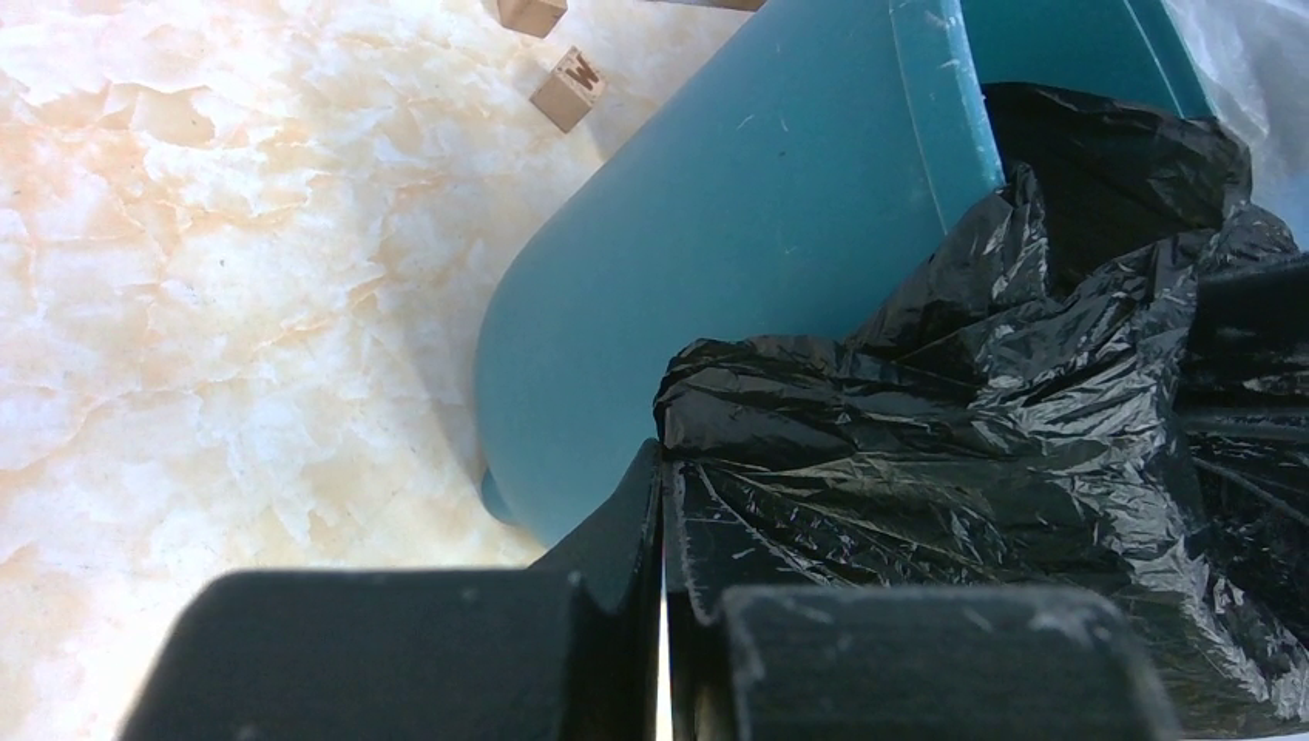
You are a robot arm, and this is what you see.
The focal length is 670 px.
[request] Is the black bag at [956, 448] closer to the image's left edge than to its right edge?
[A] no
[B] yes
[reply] A
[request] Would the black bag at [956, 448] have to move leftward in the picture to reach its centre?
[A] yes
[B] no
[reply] A
